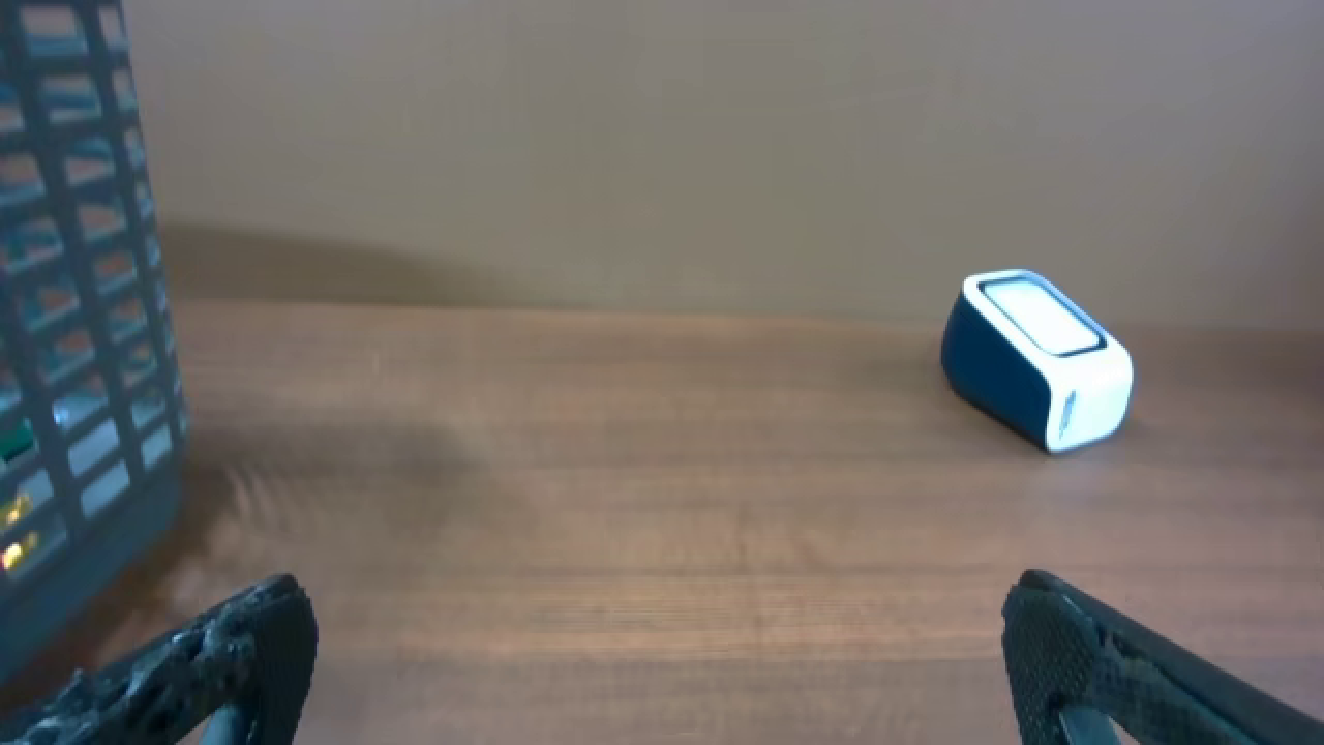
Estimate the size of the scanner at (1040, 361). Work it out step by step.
Real size ~ 14.0 cm
Edge pixels: (954, 307), (1125, 415)
Apparent size = sqrt((1125 - 954)**2 + (415 - 307)**2) = 202 px
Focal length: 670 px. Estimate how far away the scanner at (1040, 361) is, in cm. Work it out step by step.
Depth = focal length * real size / apparent size = 670 * 14.0 / 202 = 46.4 cm
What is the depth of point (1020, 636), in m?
0.09
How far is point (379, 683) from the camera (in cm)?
27.5
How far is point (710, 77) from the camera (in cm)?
54.2
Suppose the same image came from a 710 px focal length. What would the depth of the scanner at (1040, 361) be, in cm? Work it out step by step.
Depth = focal length * real size / apparent size = 710 * 14.0 / 202 = 49.2 cm
